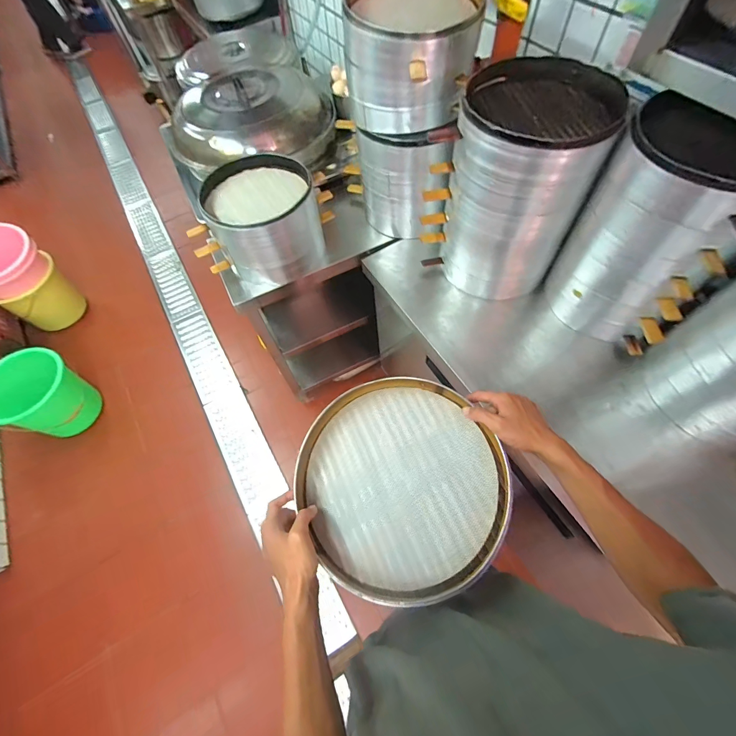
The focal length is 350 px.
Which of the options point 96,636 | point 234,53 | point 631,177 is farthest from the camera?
point 234,53

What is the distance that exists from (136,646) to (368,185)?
1815 mm

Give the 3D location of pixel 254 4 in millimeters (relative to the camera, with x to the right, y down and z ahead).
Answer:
(-557, -1784, 1726)

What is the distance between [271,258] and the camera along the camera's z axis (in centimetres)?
97.5

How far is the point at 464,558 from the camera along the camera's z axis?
44.3 centimetres

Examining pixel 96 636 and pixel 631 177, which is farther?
pixel 96 636

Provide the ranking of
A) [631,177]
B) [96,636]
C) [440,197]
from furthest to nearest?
1. [96,636]
2. [440,197]
3. [631,177]

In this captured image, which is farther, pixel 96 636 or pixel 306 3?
pixel 306 3

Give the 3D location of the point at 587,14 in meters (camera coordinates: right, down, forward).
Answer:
(0.469, -0.756, 0.753)

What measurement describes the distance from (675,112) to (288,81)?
1.039 meters

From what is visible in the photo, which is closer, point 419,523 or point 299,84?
point 419,523

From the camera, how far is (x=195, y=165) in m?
1.096

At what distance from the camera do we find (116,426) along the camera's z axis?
1.669 metres

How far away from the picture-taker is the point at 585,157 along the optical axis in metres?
0.642

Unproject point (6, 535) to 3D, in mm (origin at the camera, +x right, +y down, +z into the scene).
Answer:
(-1483, 688, 1445)

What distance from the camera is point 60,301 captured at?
1.862 meters

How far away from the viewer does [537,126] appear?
0.646m

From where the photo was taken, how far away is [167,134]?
1.234 meters

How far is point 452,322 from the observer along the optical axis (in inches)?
36.65

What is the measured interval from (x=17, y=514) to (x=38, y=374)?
1.990ft

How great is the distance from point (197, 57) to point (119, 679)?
93.95 inches

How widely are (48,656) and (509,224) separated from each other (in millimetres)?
2034

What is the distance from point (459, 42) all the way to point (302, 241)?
54.5 centimetres
